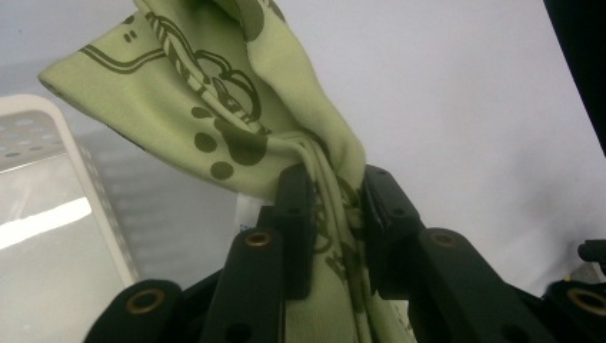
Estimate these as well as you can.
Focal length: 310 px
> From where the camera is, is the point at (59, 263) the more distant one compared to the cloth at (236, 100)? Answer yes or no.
Yes
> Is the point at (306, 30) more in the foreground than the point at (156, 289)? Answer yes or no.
No
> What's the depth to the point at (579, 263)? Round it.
Somewhere near 0.45 m.
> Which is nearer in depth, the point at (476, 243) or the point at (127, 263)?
Pretty sure it's the point at (127, 263).
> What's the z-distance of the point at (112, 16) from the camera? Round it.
Close to 0.27 m.
